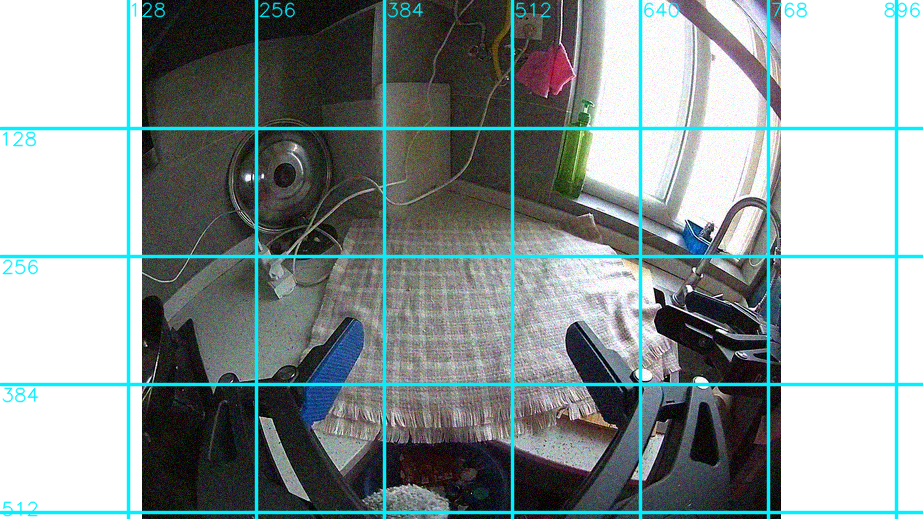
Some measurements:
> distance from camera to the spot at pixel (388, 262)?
about 49.2 centimetres
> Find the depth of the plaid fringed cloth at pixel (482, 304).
about 42.1 centimetres
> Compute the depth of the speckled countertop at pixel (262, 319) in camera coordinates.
about 34.4 centimetres
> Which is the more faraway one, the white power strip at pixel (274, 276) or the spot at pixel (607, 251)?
the spot at pixel (607, 251)
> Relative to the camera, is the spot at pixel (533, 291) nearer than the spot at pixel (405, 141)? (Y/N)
Y
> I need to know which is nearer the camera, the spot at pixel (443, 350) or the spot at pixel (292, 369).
the spot at pixel (292, 369)
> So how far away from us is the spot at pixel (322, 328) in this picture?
about 34.5 centimetres
